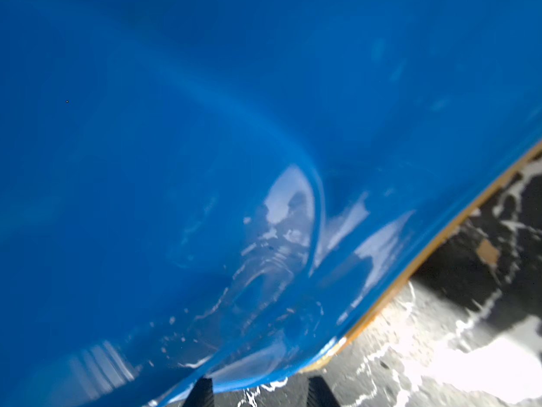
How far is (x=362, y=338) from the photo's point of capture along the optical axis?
0.140m

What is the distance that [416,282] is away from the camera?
124 mm

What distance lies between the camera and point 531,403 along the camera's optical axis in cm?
10.4

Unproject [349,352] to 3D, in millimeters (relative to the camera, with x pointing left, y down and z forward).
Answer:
(-40, 70, 144)

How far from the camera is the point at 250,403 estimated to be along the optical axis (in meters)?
0.189

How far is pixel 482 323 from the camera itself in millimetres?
112

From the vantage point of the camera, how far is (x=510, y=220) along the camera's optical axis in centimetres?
10.5

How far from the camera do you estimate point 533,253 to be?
0.102 meters

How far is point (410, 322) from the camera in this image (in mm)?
127

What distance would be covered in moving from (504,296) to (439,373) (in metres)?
0.041

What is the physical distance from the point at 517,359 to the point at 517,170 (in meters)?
0.064

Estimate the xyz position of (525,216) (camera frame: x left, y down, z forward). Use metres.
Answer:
(-0.087, 0.005, 0.103)

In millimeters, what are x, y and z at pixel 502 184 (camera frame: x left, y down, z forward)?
(-82, -6, 106)

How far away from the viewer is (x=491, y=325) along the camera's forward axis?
0.361ft
